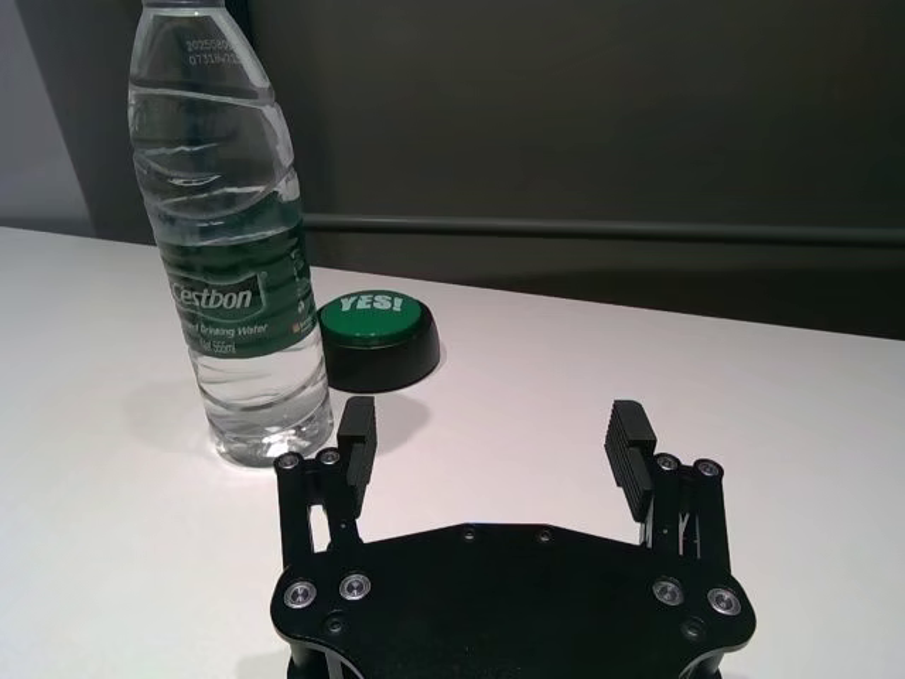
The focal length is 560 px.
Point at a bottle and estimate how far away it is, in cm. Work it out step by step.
Position in the image: (218, 183)
Edges: (157, 242), (301, 213)
Apparent size = sqrt((301 - 157)^2 + (242 - 213)^2) = 147 px
Real size: about 5.9 cm
Distance from the camera = focal length * real size / apparent size = 560 * 5.9 / 147 = 22.5 cm
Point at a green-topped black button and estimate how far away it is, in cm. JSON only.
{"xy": [382, 343], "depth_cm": 34.0}
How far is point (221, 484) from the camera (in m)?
0.28
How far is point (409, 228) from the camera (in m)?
0.74
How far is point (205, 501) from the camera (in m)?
0.27
